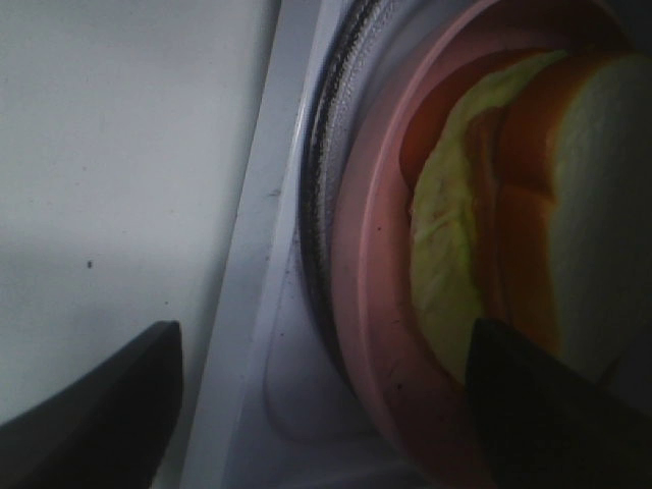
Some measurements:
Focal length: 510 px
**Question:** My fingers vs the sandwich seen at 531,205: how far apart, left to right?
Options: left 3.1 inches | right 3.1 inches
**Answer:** right 3.1 inches

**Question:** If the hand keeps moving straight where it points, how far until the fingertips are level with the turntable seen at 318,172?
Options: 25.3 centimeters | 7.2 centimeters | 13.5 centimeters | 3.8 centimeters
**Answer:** 7.2 centimeters

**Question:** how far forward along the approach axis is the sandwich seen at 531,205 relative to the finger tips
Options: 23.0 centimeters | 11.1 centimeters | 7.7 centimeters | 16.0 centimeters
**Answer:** 7.7 centimeters

